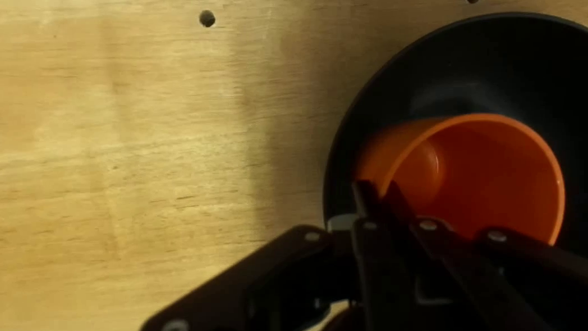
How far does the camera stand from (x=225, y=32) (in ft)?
0.818

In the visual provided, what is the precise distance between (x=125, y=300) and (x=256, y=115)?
0.154m

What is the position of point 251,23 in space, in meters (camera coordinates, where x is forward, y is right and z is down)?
(0.248, -0.026, -0.085)

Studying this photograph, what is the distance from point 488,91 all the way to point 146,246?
23.5 cm

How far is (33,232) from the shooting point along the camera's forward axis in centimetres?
27.4

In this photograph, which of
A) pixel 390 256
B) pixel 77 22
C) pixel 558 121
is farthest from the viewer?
pixel 77 22

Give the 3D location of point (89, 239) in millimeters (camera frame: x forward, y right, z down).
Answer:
(274, -134, 49)

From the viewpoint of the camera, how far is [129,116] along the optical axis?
25.9 cm

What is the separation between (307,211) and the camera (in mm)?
267

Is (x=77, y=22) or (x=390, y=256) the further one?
(x=77, y=22)

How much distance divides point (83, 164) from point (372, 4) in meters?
0.205

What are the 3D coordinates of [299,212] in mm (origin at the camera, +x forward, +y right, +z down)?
(267, 4, 30)

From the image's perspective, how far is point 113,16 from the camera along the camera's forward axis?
249 millimetres

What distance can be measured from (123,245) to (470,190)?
0.219 meters

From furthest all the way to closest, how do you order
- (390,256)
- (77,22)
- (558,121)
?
(77,22), (558,121), (390,256)

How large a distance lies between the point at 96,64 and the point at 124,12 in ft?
0.119

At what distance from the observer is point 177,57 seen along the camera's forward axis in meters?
0.252

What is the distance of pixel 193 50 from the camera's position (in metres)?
0.251

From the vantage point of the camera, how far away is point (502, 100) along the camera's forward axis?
23.9cm

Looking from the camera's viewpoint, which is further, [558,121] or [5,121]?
[5,121]

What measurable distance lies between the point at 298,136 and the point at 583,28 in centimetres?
15.4

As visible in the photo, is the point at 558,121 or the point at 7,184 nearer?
the point at 558,121

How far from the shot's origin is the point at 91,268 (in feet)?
0.910
